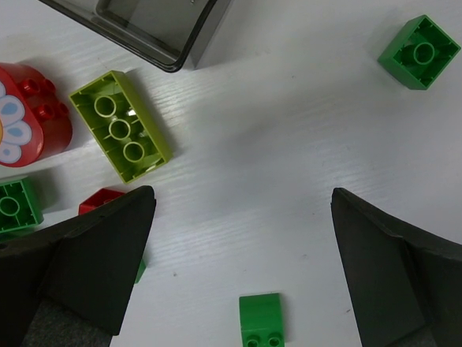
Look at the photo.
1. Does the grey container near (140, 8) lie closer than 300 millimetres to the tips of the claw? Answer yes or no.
yes
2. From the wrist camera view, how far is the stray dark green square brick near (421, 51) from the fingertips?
The distance separating the stray dark green square brick near (421, 51) from the fingertips is 145 millimetres.
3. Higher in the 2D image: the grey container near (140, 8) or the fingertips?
In the 2D image, the grey container near (140, 8) appears higher than the fingertips.
